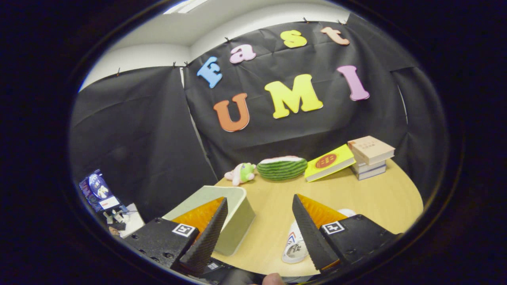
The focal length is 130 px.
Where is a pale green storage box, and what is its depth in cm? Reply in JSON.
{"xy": [233, 213], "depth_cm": 33.4}
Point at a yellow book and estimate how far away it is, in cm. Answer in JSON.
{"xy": [329, 161], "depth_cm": 59.3}
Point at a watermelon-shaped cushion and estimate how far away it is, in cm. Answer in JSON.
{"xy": [282, 167], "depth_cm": 66.0}
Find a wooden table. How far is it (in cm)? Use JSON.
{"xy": [356, 198], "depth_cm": 35.0}
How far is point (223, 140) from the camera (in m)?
1.09
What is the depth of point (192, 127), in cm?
113.0
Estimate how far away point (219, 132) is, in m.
1.09
